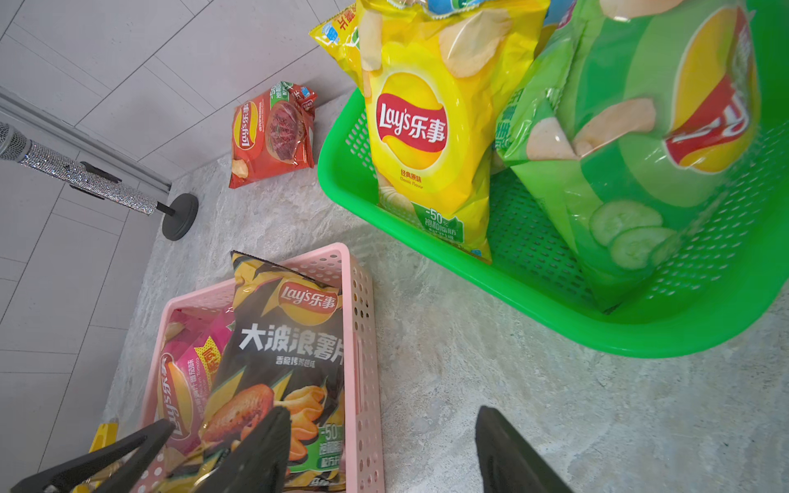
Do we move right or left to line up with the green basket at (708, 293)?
right
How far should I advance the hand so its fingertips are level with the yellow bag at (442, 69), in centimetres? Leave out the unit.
16.3
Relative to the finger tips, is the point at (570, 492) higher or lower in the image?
Lower.
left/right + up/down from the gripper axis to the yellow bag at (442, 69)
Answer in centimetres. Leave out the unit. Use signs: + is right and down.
[3.9, -11.2]
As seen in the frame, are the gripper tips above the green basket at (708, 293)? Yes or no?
No.
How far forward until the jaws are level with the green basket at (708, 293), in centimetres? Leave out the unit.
7.2
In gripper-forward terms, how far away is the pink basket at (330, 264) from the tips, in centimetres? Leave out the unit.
23.9
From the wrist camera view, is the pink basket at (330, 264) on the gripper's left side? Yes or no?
Yes.
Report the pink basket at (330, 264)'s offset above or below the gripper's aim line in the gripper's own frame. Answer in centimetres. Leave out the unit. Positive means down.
7.0
